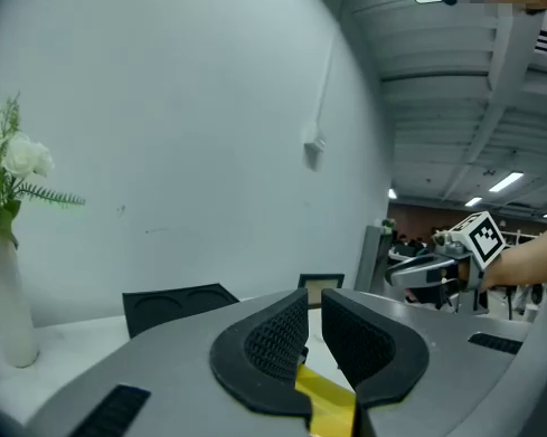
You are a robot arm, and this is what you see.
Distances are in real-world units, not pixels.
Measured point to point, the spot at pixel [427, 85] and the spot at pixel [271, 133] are 72.8 in apart.
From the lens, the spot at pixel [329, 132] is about 28.1 in away.
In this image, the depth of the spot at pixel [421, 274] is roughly 7.1 in.
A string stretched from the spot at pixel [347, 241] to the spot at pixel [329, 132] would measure 28.7 in.
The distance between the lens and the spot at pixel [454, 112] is 43.3 in.
